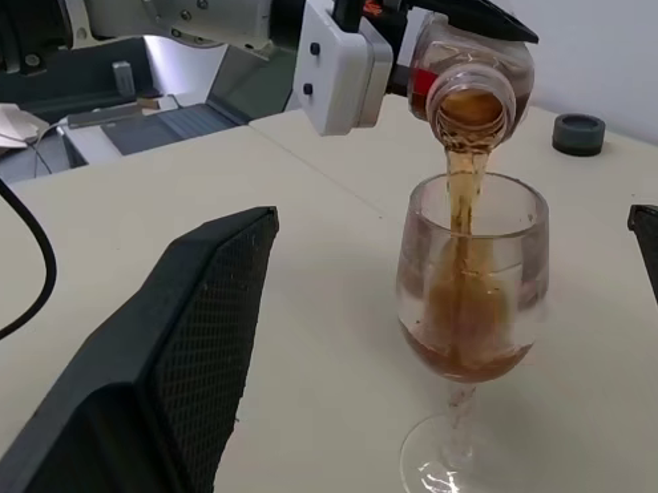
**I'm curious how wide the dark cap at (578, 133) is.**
Roughly 5.9cm

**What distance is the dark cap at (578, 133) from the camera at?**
Roughly 62.9cm

